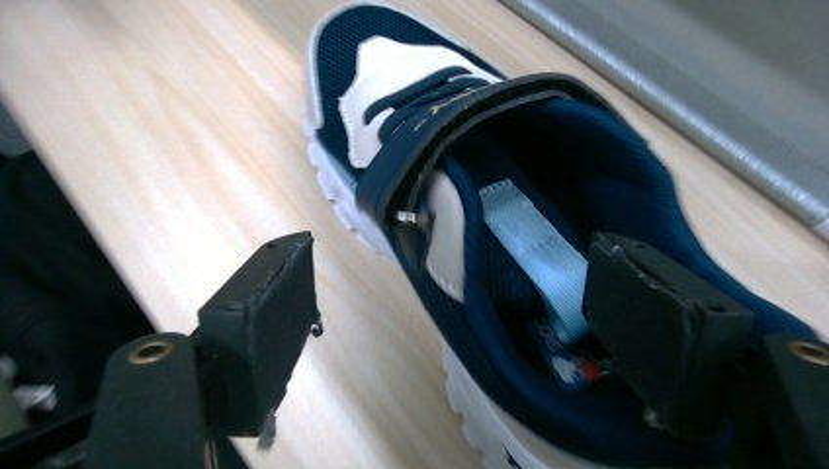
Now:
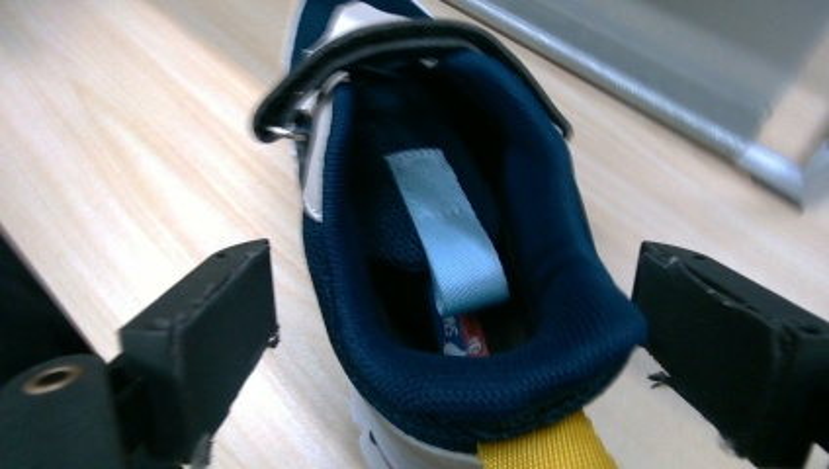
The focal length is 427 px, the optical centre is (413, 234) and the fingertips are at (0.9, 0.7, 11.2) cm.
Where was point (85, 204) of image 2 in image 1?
[161, 197]
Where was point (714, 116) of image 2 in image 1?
[798, 177]
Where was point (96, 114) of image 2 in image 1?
[174, 107]
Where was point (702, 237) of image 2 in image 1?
[775, 298]
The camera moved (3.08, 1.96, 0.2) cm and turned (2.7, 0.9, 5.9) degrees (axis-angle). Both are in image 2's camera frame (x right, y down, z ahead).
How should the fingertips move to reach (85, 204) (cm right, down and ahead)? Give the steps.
Match in image 1: (161, 197)
Lens distortion: small
With the camera's turn undone = (161, 197) rotated by (-2.7, -0.9, -5.9) degrees = (151, 244)
Shift in x = 151 - 85 = 66 px
Pixels from centre = 151 - 413 = -262 px
Depth = (focal length · move right - pixels from centre · move ahead) / shift = (427 · 3.08 - (-262) · 0.2) / 66 = (1315.16 - (-52.4)) / 66 = 1367.56 / 66 = 20.7 cm
Right of the camera ≈ -16.1 cm
Down from the camera ≈ -1.5 cm
From the fingertips = (right, down, depth) - fingertips = (-16.1, -1.5, 20.7) - (0.9, 0.7, 11.2) = (-17.0, -2.2, 9.5) cm
If I closed now, would that point be between the fingertips? no
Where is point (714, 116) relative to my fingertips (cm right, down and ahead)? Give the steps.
Match in image 1: (798, 177)
Lens distortion: small
With the camera's turn undone = (798, 177) rotated by (-2.7, -0.9, -5.9) degrees = (777, 160)
Shift in x = 777 - 714 = 63 px
Pixels from centre = 777 - 413 = 364 px
Depth = (focal length · move right - pixels from centre · move ahead) / shift = (427 · 3.08 - 364 · 0.2) / 63 = (1315.16 - 72.8) / 63 = 1242.36 / 63 = 19.7 cm
Right of the camera = (x - centre x) · depth / focal length = (714 - 413) · 19.7 / 427 = 13.9 cm
Down from the camera = (y - centre y) · depth / focal length = (116 - 234) · 19.7 / 427 = -5.4 cm
From the fingertips = (right, down, depth) - fingertips = (13.9, -5.4, 19.7) - (0.9, 0.7, 11.2) = (13.0, -6.1, 8.5) cm
If I closed now, would that point be between the fingertips? no
